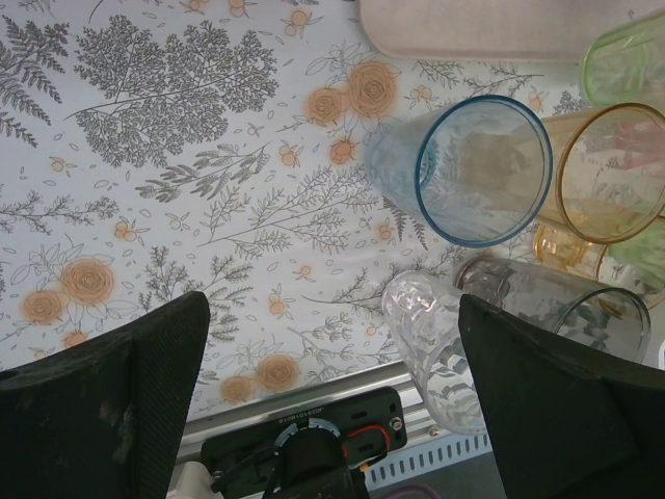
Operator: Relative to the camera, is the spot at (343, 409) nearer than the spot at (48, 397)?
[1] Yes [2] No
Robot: 2
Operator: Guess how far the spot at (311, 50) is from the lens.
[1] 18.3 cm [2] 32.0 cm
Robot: 2
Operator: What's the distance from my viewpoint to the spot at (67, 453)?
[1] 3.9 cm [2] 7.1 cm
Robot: 2
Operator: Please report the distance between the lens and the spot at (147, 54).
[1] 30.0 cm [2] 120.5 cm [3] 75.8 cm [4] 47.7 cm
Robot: 1
